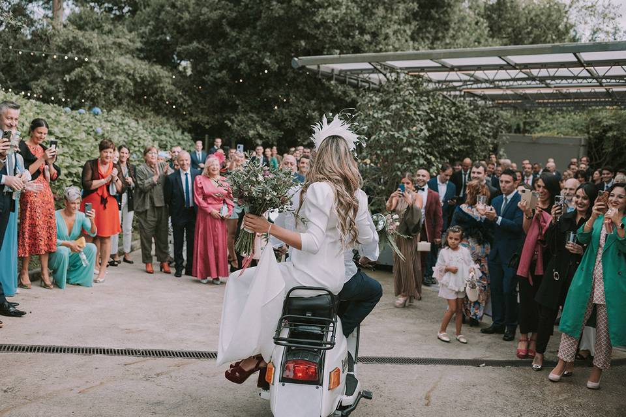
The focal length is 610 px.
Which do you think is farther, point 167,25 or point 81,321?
point 167,25

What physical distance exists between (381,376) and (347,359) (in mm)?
1299

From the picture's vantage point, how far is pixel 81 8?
83.7 feet

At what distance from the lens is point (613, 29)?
106ft

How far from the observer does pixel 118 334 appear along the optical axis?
645cm

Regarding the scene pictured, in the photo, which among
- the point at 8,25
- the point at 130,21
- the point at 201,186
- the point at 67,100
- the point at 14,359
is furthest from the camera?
the point at 130,21

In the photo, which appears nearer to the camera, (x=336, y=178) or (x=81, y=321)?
(x=336, y=178)

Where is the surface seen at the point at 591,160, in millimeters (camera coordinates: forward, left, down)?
(26875, -12217, -2100)

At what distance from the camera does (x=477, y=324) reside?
26.2ft

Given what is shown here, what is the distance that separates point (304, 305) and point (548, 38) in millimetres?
35238

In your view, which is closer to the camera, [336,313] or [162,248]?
[336,313]

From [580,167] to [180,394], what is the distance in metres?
14.9

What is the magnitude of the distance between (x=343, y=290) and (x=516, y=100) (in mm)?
17664

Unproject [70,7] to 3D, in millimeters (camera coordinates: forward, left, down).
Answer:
(26219, 10357, -8601)

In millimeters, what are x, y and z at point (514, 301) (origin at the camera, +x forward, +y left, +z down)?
(7328, -2404, 1110)

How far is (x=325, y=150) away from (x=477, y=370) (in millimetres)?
3186

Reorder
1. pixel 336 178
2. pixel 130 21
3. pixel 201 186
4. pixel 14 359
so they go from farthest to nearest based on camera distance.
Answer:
1. pixel 130 21
2. pixel 201 186
3. pixel 14 359
4. pixel 336 178

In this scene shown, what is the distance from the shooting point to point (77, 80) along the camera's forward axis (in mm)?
22391

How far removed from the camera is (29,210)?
25.6ft

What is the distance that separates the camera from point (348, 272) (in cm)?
441

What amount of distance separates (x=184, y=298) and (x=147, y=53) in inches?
824

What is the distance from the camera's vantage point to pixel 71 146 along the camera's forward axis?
11781 mm

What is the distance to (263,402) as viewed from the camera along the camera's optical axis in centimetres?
488
